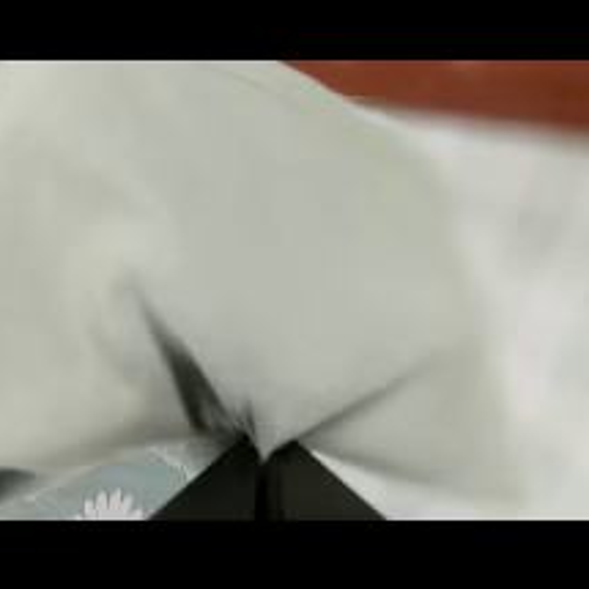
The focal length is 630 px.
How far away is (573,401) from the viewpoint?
467mm

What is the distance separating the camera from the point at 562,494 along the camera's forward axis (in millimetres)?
451

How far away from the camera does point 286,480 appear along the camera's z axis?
0.499 ft

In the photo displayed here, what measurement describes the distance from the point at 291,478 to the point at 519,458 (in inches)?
14.28

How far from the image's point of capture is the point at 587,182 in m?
0.504

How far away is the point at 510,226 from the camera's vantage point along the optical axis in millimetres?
525

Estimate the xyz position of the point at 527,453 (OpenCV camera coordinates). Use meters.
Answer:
(0.171, 0.117, 0.467)

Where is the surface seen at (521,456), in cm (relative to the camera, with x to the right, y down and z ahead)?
(16.7, 11.9, 46.7)

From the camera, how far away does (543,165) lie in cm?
52.4

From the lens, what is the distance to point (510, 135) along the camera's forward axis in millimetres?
549

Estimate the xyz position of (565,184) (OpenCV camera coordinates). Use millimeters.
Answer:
(212, -85, 511)

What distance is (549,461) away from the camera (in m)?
0.461

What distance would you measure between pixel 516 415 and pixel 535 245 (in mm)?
136

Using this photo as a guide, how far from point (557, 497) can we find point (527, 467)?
0.027 metres

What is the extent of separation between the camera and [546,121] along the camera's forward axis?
21.27 inches
